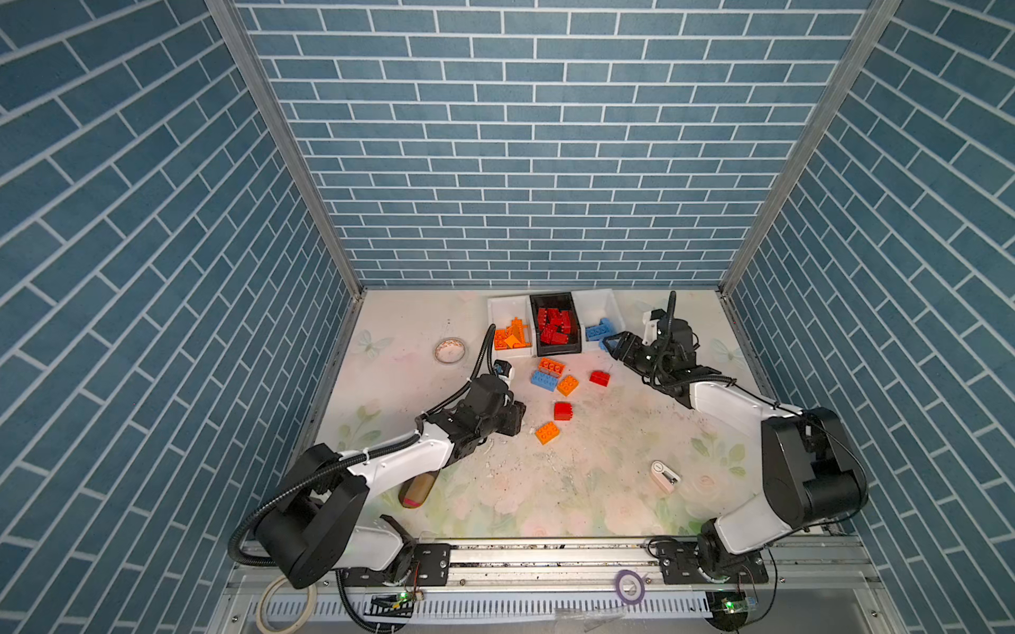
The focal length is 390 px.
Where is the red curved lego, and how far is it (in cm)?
(596, 376), 102.0 cm
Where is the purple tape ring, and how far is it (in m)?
(630, 587), 0.731 m
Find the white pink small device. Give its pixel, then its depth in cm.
(664, 475), 84.6 cm
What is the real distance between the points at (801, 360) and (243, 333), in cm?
124.0
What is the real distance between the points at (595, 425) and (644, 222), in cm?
56.8
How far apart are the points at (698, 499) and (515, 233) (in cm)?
80.4
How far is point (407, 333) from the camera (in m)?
1.12
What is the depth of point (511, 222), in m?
1.08
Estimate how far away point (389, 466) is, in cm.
50.2
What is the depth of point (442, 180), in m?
0.98
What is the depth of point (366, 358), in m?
1.08
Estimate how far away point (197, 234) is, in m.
0.68
